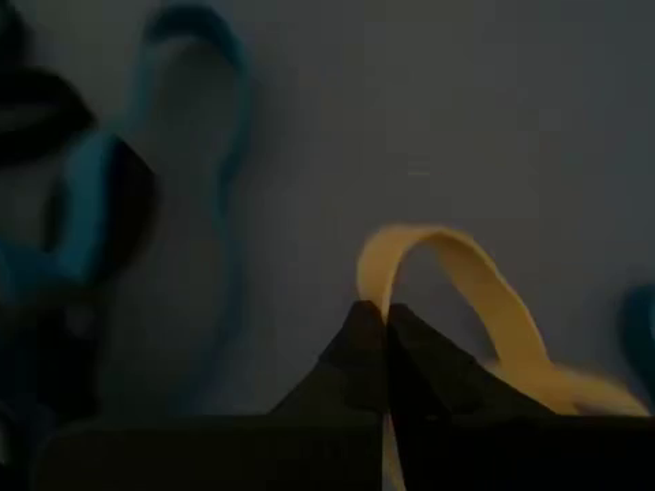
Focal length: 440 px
Q: Am I right that the point at <17, 203> is closer to the camera than the point at <356, 328>, or not?
A: no
Q: Am I right that the point at <550, 87> is closer to the camera than the point at <581, 298>, or not?
A: no
Q: Distance of the point at <273, 268> from the lens?
A: ~159 millimeters
Q: Give me the depth of the point at <400, 111>.
A: ~181 millimeters
Q: What's the depth of the point at <257, 107> in this frame?
A: ~176 millimeters
Q: Judging from the image, how far is the point at <400, 111> from the point at <550, 87>?
A: ~71 millimeters
Q: Compute the norm of the vector from the point at <17, 203> to the point at <581, 298>.
A: ~208 millimeters
